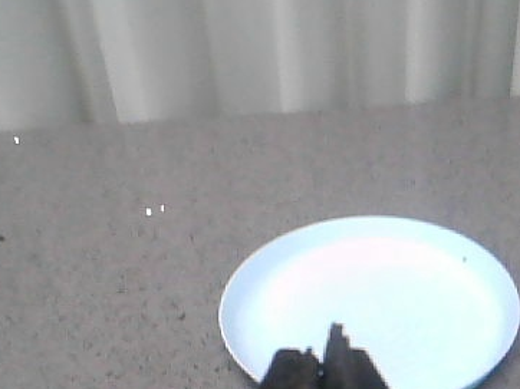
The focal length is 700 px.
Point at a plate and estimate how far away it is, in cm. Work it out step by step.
Pixel: (420, 296)
Opposite edges: (231, 278), (515, 338)
Span in pixels = √((515 − 231)² + (338 − 278)²) = 290 px
True span ≈ 18.4 cm
Depth = focal length × true span / span in pixels = 700 × 18.4 / 290 = 44.4 cm
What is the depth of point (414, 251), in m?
0.499
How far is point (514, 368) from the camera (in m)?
0.409
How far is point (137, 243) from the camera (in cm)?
54.4
